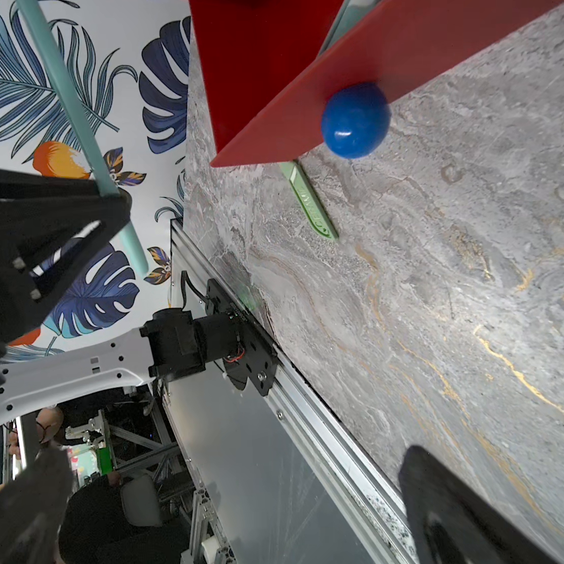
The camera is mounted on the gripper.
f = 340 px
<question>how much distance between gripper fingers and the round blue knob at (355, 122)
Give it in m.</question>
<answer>0.133 meters</answer>
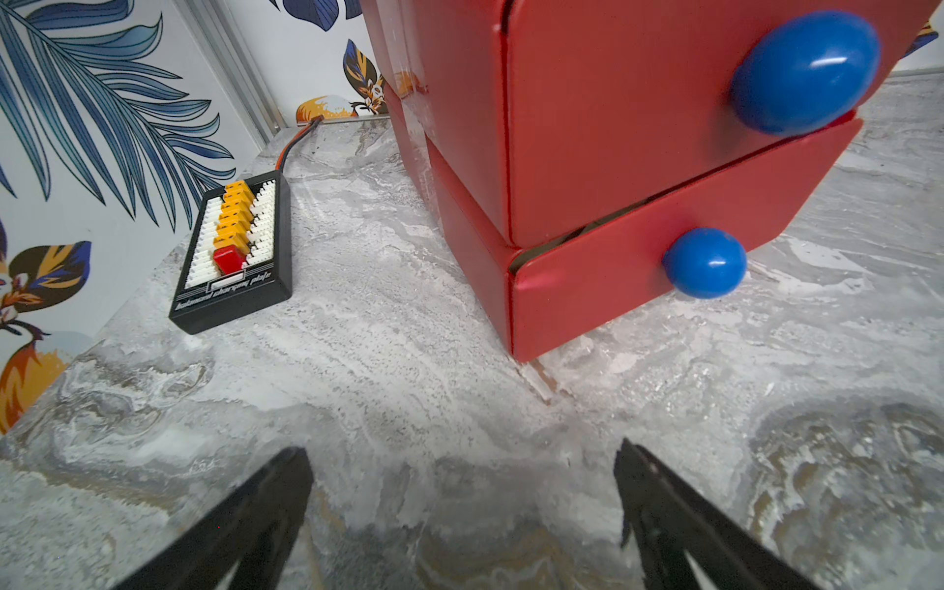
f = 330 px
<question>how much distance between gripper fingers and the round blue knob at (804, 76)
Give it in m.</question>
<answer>0.140 meters</answer>
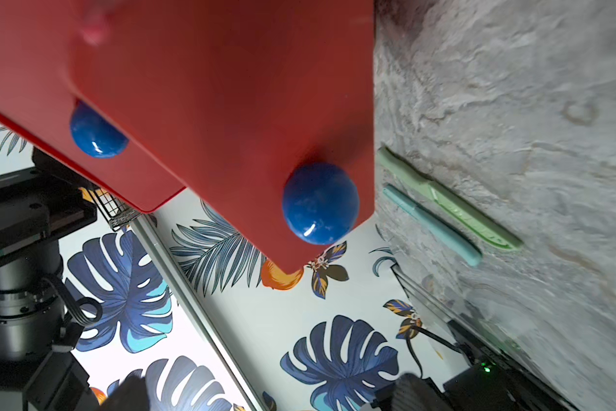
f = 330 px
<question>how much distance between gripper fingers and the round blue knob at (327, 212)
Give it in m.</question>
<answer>0.058 meters</answer>
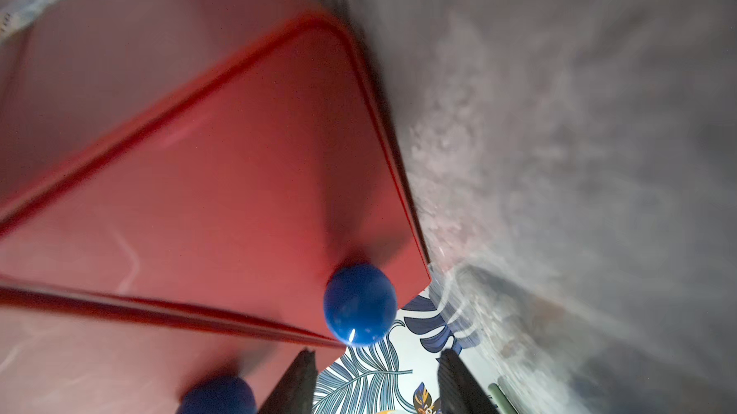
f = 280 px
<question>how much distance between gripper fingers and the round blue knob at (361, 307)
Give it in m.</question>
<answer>0.019 meters</answer>
